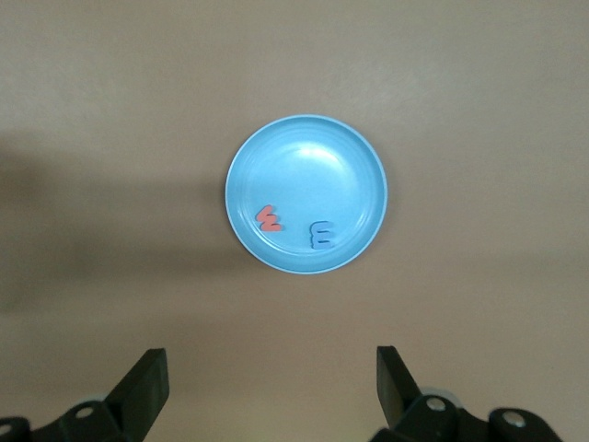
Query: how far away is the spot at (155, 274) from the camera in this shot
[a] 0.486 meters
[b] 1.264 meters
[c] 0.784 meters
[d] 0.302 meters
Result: [a]
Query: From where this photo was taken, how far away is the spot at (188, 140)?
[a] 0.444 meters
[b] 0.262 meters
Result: [a]
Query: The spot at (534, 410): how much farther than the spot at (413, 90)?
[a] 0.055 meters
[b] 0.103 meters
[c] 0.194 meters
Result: [b]
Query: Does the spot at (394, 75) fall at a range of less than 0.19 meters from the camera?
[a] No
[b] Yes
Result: [a]
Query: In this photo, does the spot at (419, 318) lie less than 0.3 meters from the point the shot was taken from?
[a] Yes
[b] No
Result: [b]
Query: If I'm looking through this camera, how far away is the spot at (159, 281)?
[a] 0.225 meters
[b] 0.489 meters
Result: [b]
